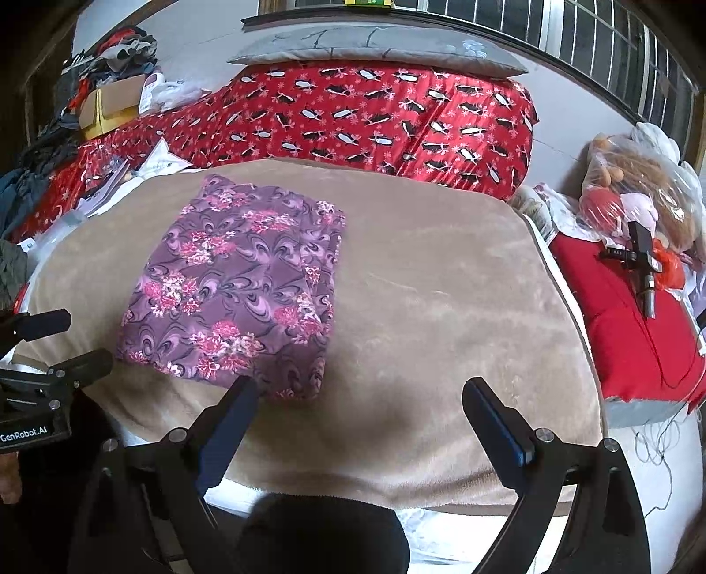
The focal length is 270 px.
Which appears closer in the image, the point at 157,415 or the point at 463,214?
the point at 157,415

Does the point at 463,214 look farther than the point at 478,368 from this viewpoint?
Yes

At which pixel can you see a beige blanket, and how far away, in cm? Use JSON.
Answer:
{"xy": [441, 309], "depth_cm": 28.0}

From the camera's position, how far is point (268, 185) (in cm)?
44.7

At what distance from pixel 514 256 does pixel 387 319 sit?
9.47 inches

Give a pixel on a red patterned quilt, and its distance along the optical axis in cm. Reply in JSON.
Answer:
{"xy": [375, 115], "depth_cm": 49.9}

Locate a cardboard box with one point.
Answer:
(115, 102)

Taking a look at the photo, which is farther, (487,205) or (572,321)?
(487,205)

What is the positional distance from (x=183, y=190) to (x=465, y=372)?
568 mm

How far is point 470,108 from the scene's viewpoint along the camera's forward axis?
17.53 inches

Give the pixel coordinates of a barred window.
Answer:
(573,31)

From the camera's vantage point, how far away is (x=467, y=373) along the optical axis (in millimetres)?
230

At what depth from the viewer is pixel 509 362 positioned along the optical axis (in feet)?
0.78

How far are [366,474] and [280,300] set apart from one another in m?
0.17

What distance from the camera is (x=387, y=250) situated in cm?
34.1

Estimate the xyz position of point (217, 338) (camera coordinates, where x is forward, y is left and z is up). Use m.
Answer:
(0.212, 0.123, -0.032)

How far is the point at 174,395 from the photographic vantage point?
0.632 ft

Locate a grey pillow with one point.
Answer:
[375, 44]

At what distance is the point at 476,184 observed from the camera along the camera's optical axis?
56.1 cm

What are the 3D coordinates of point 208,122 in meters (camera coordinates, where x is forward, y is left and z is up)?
(0.538, 0.412, 0.492)

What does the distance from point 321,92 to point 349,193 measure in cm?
29.4

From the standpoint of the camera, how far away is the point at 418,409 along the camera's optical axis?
0.686 feet
